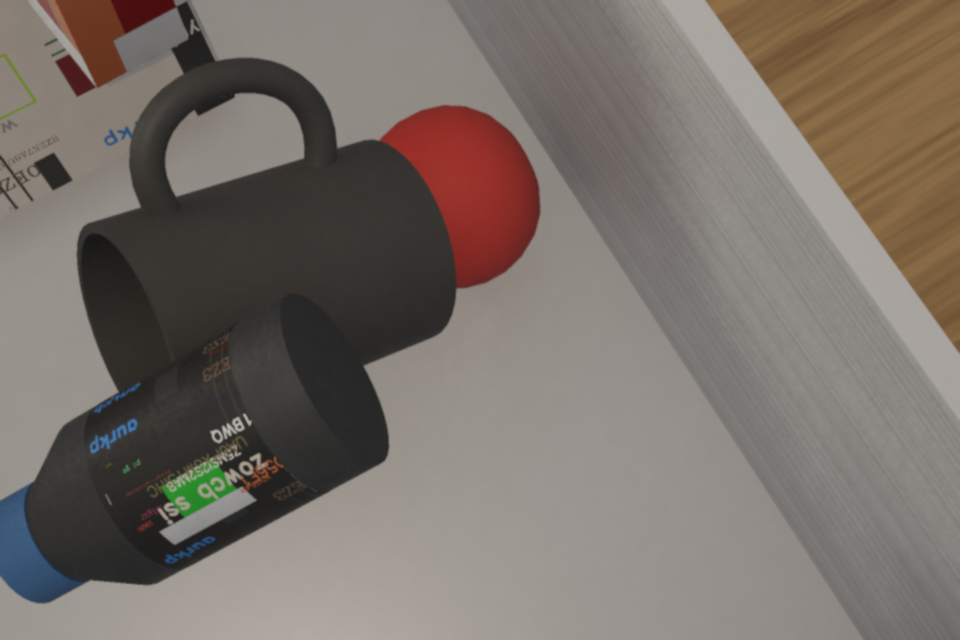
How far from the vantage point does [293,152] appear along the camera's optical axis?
484 mm

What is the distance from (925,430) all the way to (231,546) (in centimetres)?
24.3

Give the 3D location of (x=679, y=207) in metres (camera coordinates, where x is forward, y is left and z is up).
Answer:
(0.379, -0.059, 0.033)

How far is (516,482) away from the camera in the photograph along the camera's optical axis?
0.447 m

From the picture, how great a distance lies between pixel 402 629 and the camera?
0.432 m

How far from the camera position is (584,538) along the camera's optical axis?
44.1cm

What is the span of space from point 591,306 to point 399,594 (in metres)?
0.124

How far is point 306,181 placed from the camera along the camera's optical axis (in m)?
0.373

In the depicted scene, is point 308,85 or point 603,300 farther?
point 603,300

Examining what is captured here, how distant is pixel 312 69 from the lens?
0.495 metres

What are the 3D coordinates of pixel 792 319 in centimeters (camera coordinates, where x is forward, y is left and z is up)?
(34.2, -8.4, 0.0)

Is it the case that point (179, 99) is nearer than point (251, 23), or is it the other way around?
point (179, 99)

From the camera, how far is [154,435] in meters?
0.302

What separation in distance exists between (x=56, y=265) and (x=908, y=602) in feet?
1.038

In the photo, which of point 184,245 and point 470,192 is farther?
point 470,192

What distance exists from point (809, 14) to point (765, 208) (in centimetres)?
21.5

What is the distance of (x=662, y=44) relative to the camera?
32.7 cm
